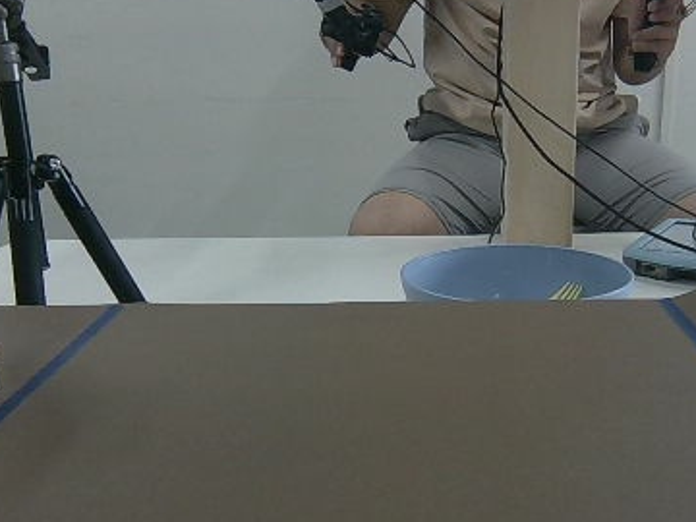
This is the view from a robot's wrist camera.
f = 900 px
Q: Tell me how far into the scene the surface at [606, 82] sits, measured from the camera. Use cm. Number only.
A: 161.8
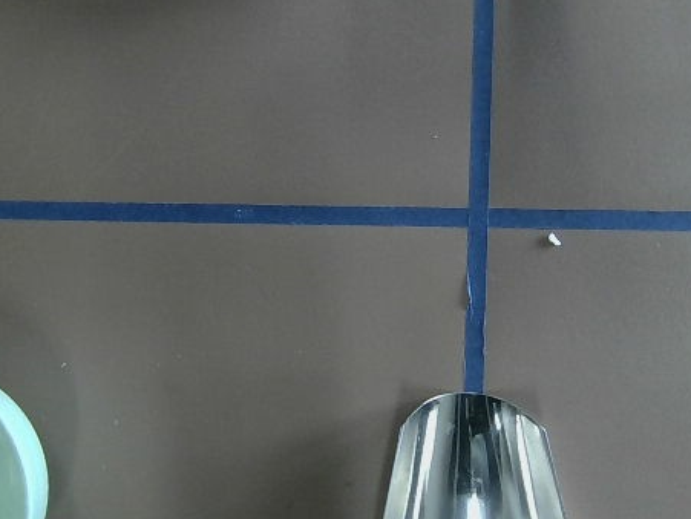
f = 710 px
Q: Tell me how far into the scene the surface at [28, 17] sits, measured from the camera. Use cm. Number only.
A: 38.5
